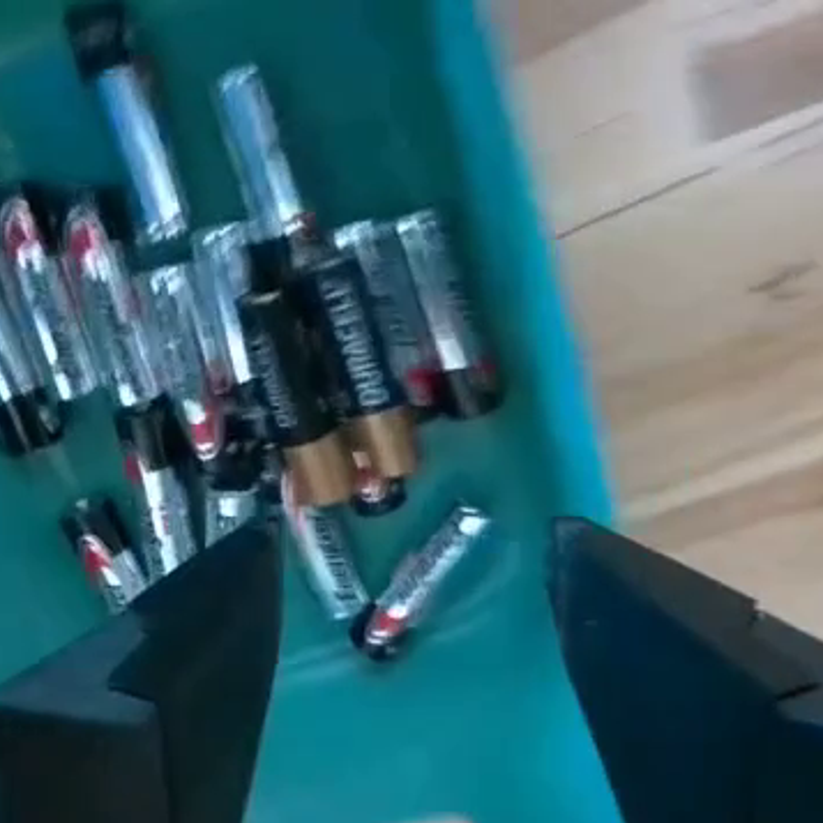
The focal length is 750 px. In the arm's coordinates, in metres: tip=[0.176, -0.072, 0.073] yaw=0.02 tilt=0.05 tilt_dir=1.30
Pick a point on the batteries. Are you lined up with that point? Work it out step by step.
Batteries: pixel (227, 381)
Where the gripper would land: (398, 420)
Gap right in the image ≈ -0.039 m
Gap up in the image ≈ 0.010 m
Image right, in the arm's axes = (cos(yaw), sin(yaw)) = (cos(0.02), sin(0.02)) = (1.000, 0.020)
Image up, in the arm's axes = (-sin(yaw), cos(yaw)) = (-0.020, 1.000)
Move = gap right × image right + gap up × image up = -0.039 × (1.000, 0.020) + 0.010 × (-0.020, 1.000) = (-0.039, 0.009) m
New position = tip + move = (0.176, -0.072) + (-0.039, 0.009) = (0.137, -0.063) m
Distance to move = √((-0.039)² + 0.009²) = 0.040 m
Lined up (within 0.02 m)? 0.040 ≥ 0.02, so no
